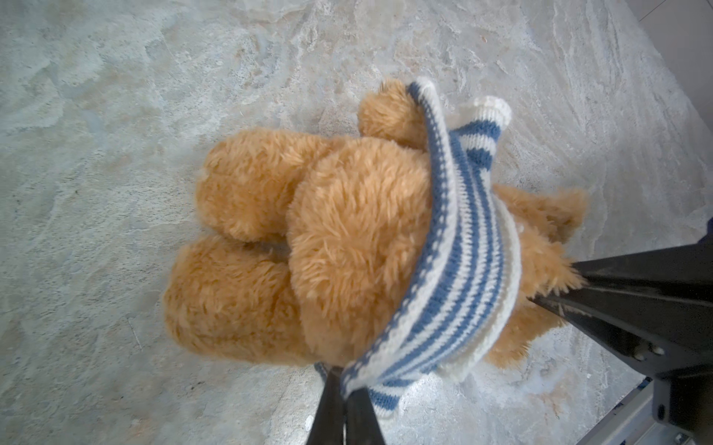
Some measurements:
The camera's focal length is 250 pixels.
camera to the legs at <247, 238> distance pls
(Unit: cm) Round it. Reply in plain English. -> From the viewpoint of this photo, the legs at <247, 238> are 14 centimetres away.
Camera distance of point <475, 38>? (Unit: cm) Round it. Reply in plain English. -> Point <475, 38> sits 32 centimetres from the camera.
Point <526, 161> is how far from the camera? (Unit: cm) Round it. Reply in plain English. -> Judging by eye, point <526, 161> is 29 centimetres from the camera.
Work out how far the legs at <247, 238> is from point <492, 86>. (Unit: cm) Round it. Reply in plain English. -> The distance from the legs at <247, 238> to point <492, 86> is 34 centimetres.
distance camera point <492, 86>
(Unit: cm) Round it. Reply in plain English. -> The depth of point <492, 86> is 31 centimetres.
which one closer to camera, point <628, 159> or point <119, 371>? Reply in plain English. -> Weighing point <628, 159> against point <119, 371> for camera distance, the nearer is point <119, 371>.
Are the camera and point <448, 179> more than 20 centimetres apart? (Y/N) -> N
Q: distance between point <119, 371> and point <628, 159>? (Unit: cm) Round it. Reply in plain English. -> Measured in 3D, the distance from point <119, 371> to point <628, 159> is 58 centimetres.
